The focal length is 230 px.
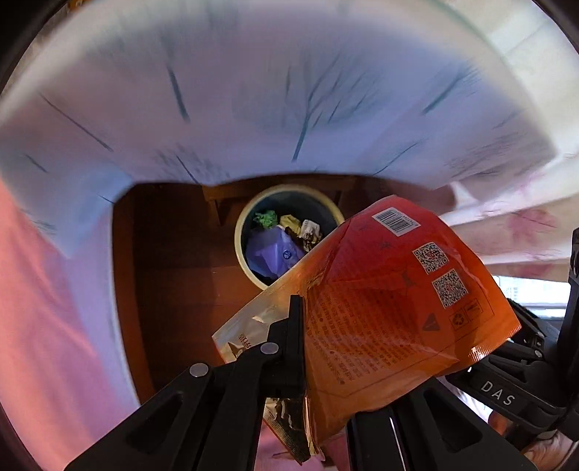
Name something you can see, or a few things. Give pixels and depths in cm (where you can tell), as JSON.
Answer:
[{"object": "orange snack wrapper", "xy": [385, 308]}, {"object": "white tablecloth", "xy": [272, 105], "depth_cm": 14.8}, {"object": "round waste bin", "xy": [240, 248]}, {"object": "dark wooden floor", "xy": [172, 260], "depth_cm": 65.4}]

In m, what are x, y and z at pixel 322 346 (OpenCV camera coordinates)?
(0.012, 0.042, 0.077)

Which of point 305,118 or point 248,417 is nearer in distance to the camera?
point 248,417

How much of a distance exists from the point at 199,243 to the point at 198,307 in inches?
8.02

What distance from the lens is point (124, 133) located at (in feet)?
0.470

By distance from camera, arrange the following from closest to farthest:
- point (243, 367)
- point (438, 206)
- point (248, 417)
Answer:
point (248, 417)
point (243, 367)
point (438, 206)

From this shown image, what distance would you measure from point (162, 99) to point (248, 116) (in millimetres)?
70

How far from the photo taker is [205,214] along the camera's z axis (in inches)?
27.42

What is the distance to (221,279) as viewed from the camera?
0.672 metres

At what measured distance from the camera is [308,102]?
0.146m

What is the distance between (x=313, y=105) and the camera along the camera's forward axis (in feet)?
0.492

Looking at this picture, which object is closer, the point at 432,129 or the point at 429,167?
the point at 432,129

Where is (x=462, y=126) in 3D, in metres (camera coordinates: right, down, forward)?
(0.165, -0.109, 0.151)

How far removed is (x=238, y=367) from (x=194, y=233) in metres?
0.679

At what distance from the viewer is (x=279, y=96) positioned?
13.7 cm

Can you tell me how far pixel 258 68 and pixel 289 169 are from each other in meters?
0.168

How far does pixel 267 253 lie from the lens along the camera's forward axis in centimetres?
51.7

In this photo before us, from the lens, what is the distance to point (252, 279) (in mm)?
443
